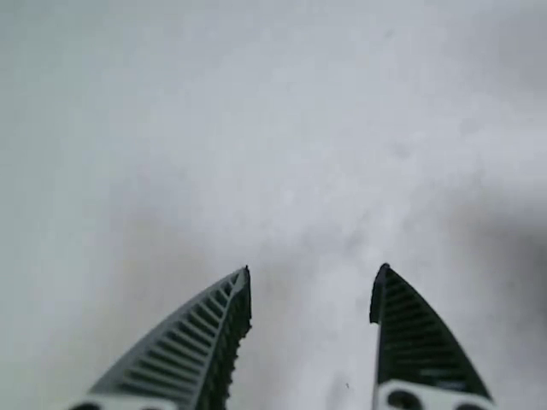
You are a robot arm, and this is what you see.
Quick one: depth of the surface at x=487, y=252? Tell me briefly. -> The camera is separated from the surface at x=487, y=252 by 16.7 cm.
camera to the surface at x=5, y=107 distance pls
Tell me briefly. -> The surface at x=5, y=107 is at a depth of 29.5 cm.
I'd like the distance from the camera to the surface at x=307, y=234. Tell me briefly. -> The surface at x=307, y=234 is at a depth of 19.1 cm.
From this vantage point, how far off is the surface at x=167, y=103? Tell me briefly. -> In camera coordinates, the surface at x=167, y=103 has a depth of 24.8 cm.
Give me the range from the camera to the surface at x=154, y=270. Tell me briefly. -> The distance from the camera to the surface at x=154, y=270 is 20.6 cm.
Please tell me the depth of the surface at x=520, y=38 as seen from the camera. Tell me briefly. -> Measured from the camera, the surface at x=520, y=38 is 19.8 cm away.
